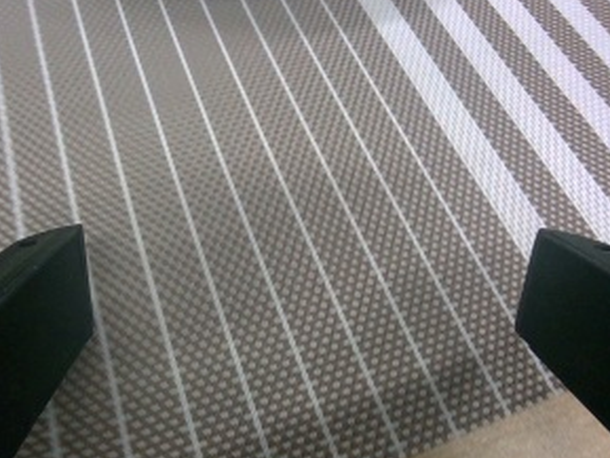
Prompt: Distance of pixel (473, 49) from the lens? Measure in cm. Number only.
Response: 15.3

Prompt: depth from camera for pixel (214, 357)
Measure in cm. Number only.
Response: 9.7

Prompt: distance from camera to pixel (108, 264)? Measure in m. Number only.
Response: 0.102

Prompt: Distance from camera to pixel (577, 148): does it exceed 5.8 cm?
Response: Yep.

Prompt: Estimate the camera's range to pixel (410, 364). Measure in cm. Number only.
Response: 10.4

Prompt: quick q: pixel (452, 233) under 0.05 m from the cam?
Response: Nope.

